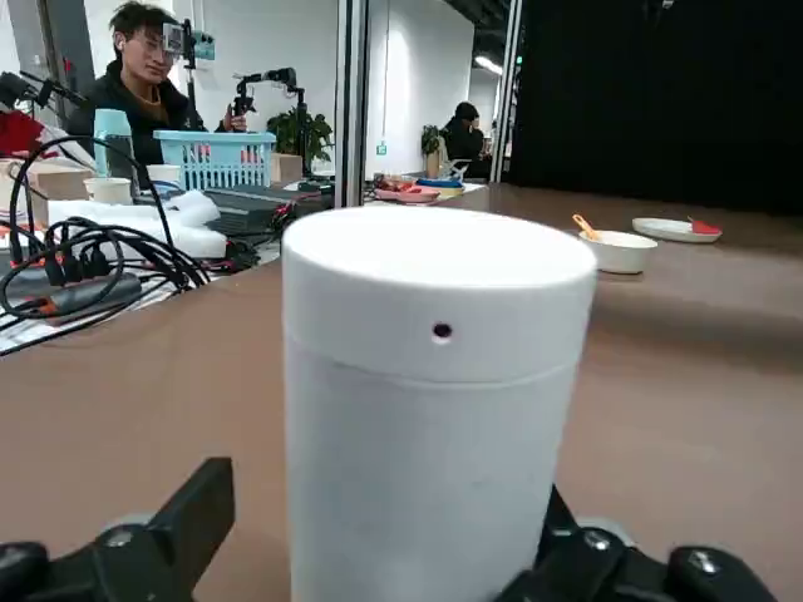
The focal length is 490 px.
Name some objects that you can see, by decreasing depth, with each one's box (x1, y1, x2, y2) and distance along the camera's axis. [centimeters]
1. cardboard box: [271, 153, 304, 186], 149.6 cm
2. pink plate: [375, 189, 439, 203], 138.2 cm
3. blue plastic basket: [154, 130, 276, 189], 117.7 cm
4. white paper cup: [147, 164, 182, 186], 112.2 cm
5. white plate: [632, 218, 721, 243], 106.4 cm
6. light blue bottle: [94, 109, 139, 198], 99.6 cm
7. cardboard box: [0, 158, 94, 224], 82.9 cm
8. white paper cup: [84, 178, 132, 204], 82.7 cm
9. white bowl: [580, 231, 657, 275], 74.3 cm
10. white cylindrical container: [282, 207, 596, 602], 7.1 cm

